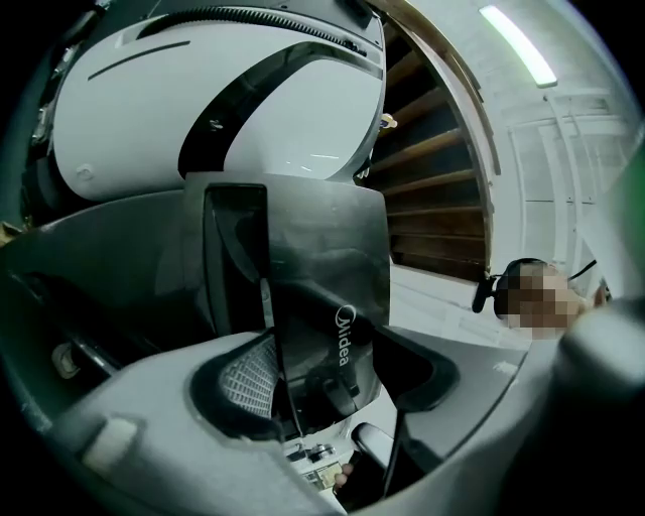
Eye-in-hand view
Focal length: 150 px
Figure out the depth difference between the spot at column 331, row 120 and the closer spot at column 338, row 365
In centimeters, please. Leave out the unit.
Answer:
16.9
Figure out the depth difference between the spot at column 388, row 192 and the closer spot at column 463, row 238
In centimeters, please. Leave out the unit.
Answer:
45.2
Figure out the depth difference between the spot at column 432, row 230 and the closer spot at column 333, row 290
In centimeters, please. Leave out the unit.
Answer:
119.2
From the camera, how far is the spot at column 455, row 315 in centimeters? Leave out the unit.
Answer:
124.1
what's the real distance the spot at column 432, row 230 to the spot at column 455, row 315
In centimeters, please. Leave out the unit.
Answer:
93.9
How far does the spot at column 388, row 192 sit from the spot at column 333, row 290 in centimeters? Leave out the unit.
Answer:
169.7
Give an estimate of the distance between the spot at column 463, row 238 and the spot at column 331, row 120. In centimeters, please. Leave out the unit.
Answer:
142.1
